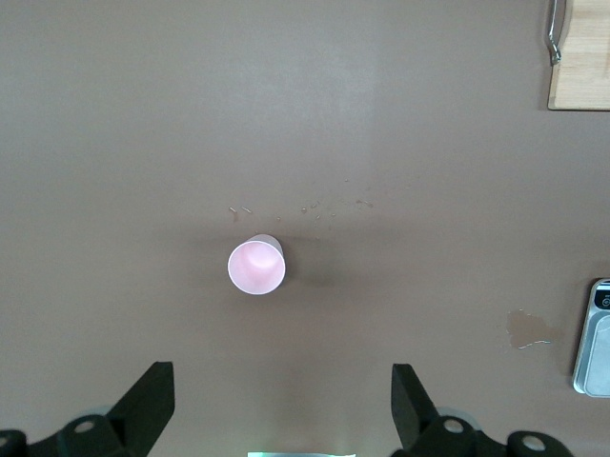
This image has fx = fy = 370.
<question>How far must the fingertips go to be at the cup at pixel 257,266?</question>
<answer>Around 40.8cm.</answer>
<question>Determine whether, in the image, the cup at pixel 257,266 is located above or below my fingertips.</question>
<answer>Above.</answer>
